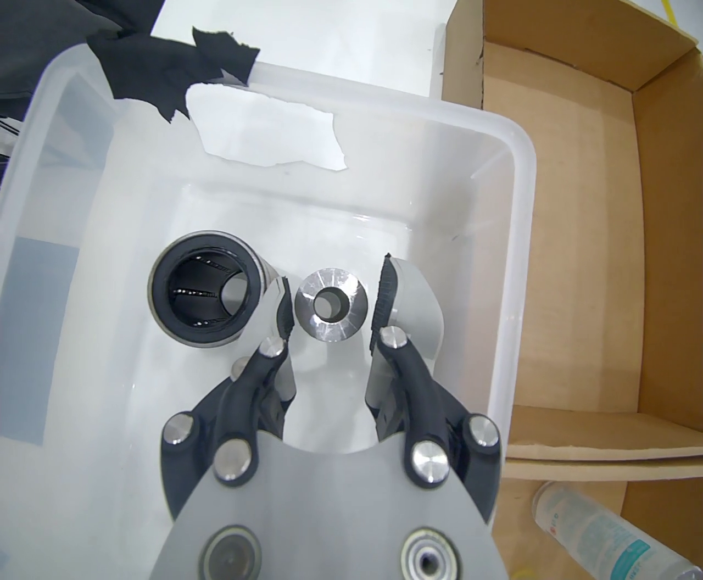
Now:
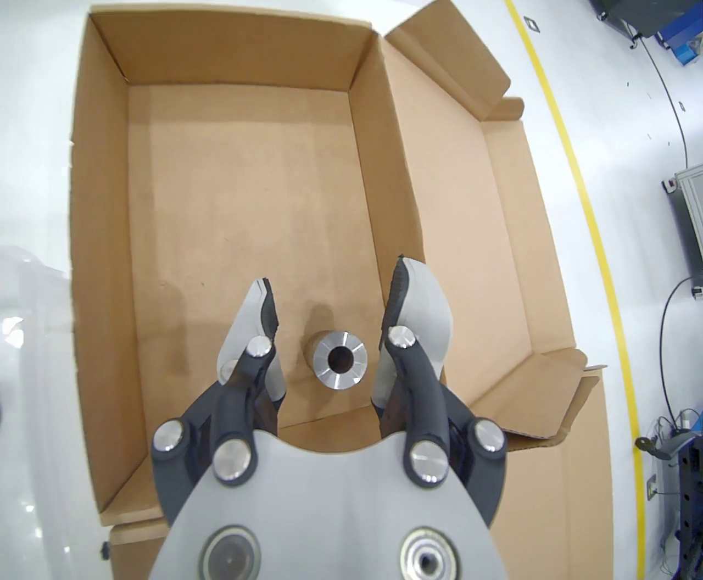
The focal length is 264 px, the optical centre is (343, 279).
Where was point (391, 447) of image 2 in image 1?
on the gripper
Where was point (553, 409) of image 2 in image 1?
out of view
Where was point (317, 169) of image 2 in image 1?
[604, 157]
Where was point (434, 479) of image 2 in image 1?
on the gripper
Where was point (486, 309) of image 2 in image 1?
out of view
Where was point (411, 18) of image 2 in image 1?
out of view
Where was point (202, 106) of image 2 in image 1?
[513, 69]
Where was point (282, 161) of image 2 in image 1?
[575, 139]
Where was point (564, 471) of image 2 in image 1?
out of view
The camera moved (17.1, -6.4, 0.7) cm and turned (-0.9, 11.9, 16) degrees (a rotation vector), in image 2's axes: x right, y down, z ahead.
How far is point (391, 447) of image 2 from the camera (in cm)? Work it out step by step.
Same point in image 1: it moves with the camera, so can't triangulate
Estimated depth ≈ 6.1 cm
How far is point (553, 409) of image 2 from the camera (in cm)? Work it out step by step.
Same point in image 1: out of view, so can't triangulate
Estimated depth ≈ 18.1 cm
